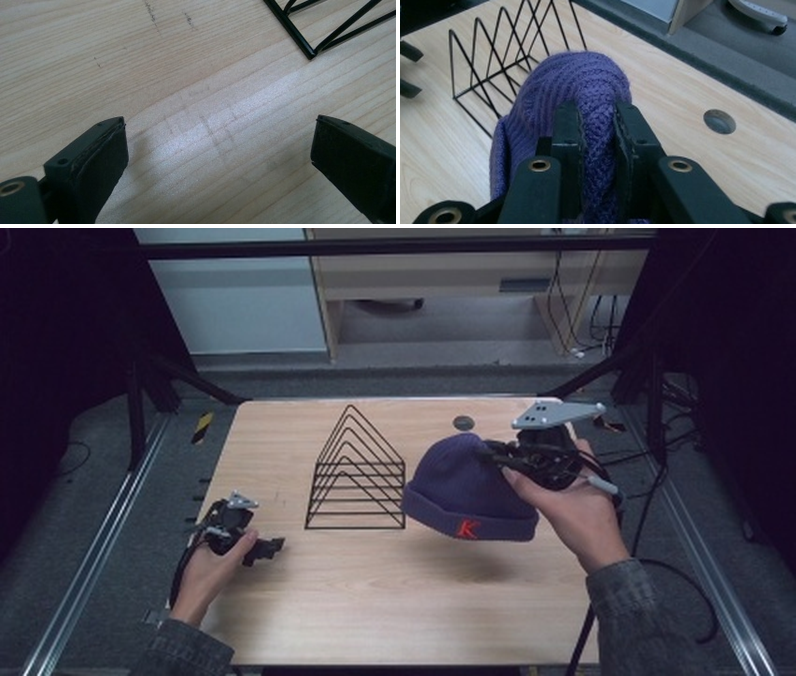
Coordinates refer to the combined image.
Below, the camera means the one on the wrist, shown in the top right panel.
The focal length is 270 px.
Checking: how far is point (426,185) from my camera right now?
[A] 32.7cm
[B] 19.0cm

A

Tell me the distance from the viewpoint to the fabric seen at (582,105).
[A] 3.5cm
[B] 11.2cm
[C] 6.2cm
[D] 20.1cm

B

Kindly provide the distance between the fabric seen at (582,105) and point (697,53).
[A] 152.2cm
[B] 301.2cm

A

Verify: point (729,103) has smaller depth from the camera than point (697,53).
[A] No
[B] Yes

B

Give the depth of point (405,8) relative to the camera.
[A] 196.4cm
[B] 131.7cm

B

